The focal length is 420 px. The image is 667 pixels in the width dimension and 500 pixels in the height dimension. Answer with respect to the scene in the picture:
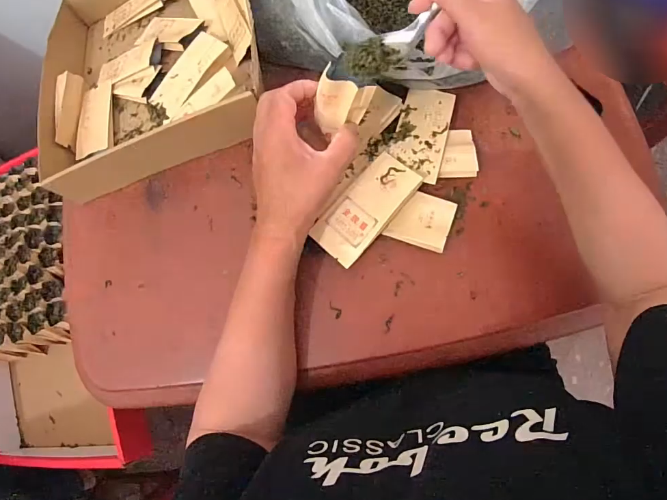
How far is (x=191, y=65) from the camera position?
1.507 feet

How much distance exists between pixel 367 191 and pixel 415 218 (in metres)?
0.054

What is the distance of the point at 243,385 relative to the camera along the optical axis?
1.141 feet

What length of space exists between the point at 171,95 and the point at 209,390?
1.130 ft

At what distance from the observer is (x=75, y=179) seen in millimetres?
502

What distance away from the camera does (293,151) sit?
0.335 meters

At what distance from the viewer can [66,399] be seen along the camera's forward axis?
0.586 m

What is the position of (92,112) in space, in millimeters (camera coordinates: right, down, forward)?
(-317, -178, 463)

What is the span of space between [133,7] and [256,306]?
0.493 metres

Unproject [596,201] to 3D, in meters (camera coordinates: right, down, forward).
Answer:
(0.199, -0.037, 0.273)

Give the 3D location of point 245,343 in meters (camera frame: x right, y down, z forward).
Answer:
(-0.077, 0.081, 0.356)

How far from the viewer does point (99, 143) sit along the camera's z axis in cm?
45.1

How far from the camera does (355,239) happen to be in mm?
392

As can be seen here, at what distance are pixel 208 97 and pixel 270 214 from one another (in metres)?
0.192

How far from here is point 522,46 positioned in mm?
249

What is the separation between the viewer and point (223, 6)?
470 millimetres
